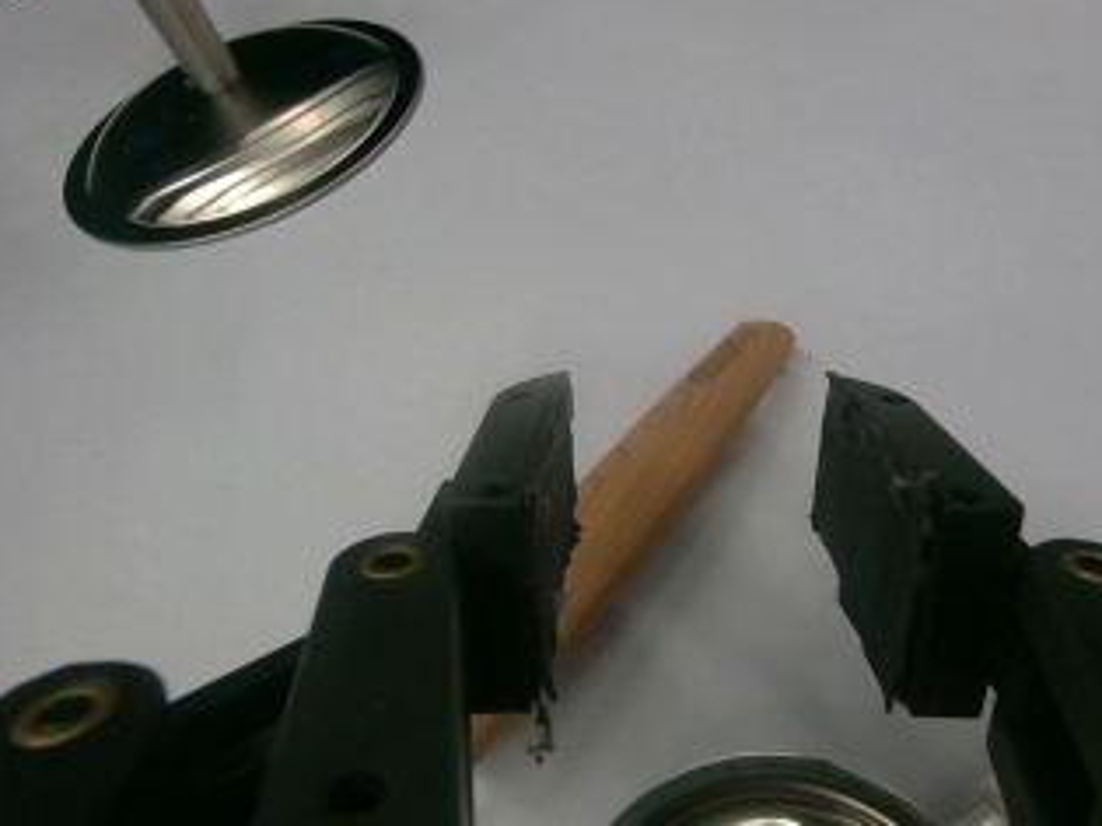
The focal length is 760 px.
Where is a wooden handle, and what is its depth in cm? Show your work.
Pixel: (641, 484)
Endpoints: (615, 449), (684, 503)
Apparent size = sqrt((684 - 615)^2 + (503 - 449)^2) = 88 px
Physical size: about 1.8 cm
Distance = focal length * physical size / apparent size = 760 * 1.8 / 88 = 15.5 cm
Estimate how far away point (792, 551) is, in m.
0.162
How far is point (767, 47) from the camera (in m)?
0.273
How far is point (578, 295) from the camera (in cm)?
21.7
